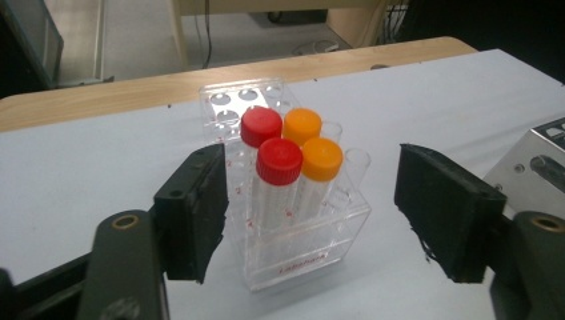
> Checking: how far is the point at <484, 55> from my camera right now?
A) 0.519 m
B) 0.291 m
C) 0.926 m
A)
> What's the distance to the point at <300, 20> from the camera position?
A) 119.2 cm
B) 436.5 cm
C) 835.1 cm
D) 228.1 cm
D)
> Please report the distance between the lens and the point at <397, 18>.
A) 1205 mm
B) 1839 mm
B)
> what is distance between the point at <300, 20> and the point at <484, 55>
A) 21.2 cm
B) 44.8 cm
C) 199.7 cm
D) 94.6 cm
C)
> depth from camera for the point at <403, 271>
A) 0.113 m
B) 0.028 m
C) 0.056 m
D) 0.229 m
D)
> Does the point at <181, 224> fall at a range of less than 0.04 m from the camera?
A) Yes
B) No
B)
